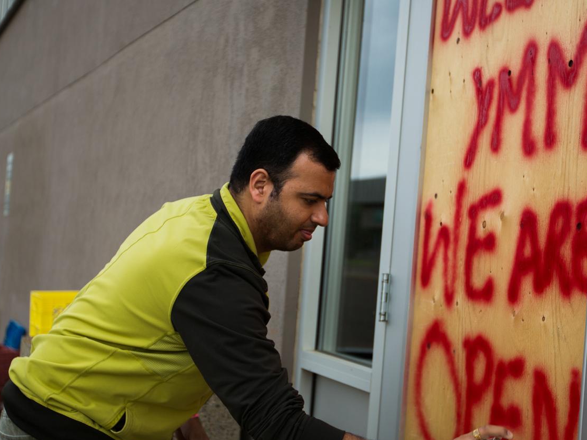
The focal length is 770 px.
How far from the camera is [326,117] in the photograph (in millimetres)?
3658

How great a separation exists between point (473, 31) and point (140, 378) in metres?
1.63

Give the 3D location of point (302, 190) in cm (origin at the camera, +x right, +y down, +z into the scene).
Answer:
(3, -9, 230)

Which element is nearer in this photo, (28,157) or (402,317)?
(402,317)

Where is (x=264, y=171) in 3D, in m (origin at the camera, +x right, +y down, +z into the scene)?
(-0.08, -0.14, 2.31)

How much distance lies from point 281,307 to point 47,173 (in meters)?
6.13

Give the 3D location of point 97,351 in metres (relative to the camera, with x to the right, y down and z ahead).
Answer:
(-0.58, 0.39, 2.31)

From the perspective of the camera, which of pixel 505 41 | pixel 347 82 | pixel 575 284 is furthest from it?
pixel 347 82

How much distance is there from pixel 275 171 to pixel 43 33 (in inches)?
336

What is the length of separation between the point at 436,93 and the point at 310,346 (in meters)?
1.40

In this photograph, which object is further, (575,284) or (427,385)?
(427,385)

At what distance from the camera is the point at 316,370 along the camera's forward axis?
3.56 m

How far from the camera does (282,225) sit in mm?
2326

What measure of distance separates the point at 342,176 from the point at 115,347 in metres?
1.69

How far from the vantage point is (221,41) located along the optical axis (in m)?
4.48

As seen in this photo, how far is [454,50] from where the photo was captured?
2.80 metres

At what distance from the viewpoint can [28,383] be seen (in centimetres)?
239

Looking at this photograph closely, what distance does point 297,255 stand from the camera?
3.70 metres

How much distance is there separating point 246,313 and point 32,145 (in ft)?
28.8

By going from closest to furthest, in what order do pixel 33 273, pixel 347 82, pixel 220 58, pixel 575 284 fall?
pixel 575 284
pixel 347 82
pixel 220 58
pixel 33 273

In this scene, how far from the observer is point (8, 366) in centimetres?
840

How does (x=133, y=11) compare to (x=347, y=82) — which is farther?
(x=133, y=11)

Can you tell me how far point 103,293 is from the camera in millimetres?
2331
